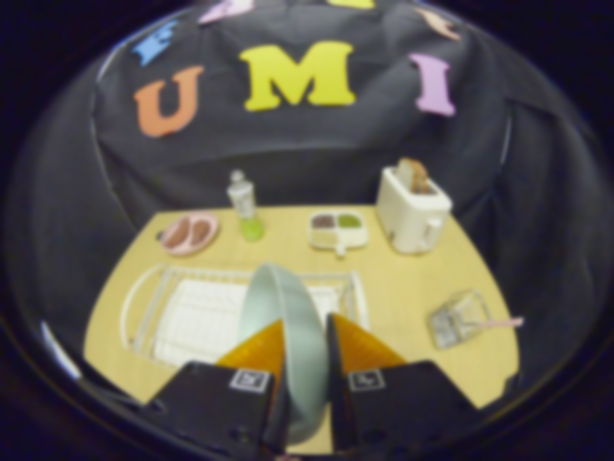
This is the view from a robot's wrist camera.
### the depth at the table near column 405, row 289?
roughly 40.5 centimeters

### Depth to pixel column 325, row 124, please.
roughly 56.9 centimeters

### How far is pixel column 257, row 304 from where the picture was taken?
roughly 20.3 centimeters

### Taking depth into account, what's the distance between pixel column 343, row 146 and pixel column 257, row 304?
roughly 60.9 centimeters

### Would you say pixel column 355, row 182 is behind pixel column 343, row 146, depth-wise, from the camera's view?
yes

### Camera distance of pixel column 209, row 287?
roughly 41.4 centimeters

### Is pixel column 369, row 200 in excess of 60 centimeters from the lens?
yes

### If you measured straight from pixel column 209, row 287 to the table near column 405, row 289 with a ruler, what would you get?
roughly 44.1 centimeters

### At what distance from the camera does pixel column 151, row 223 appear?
roughly 68.6 centimeters

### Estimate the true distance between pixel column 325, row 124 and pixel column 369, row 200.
roughly 36.6 centimeters

